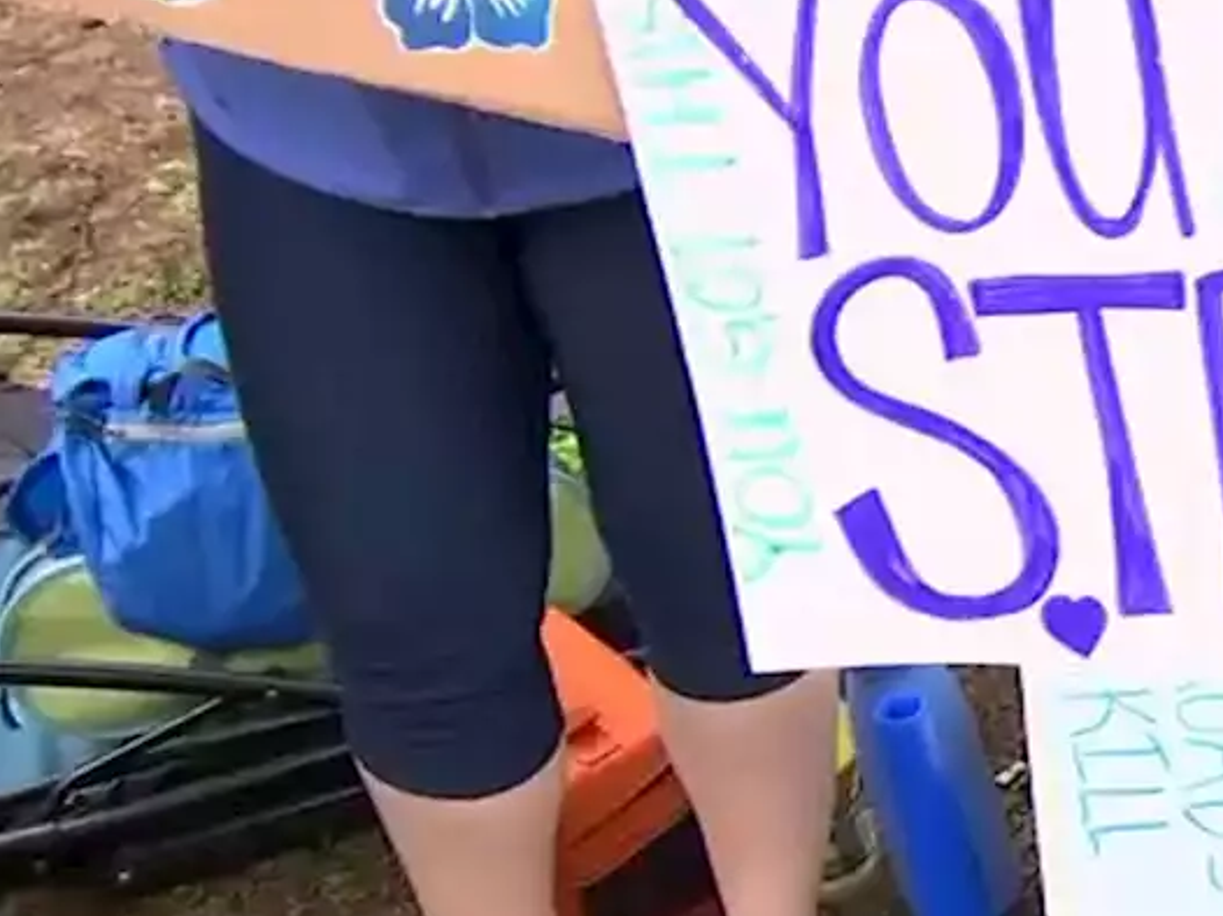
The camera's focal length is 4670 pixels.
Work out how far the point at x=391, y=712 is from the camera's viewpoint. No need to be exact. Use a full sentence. In this image, the depth of the point at x=391, y=712 is roughly 2.9 meters.
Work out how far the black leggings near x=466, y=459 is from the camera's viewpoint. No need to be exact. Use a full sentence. In this image, the depth of the black leggings near x=466, y=459 is roughly 2.9 meters.
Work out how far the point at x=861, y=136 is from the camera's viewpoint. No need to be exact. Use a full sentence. In this image, the depth of the point at x=861, y=136 is roughly 2.5 meters.
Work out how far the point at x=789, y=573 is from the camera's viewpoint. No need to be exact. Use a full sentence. In this image, the depth of the point at x=789, y=573 is roughly 2.6 meters.
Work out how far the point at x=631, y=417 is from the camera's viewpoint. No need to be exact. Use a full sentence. In this image, the depth of the point at x=631, y=417 is roughly 2.9 meters.
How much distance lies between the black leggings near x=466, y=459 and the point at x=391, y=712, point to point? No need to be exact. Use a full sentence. Measured point to point, the black leggings near x=466, y=459 and the point at x=391, y=712 are 0.2 meters apart.
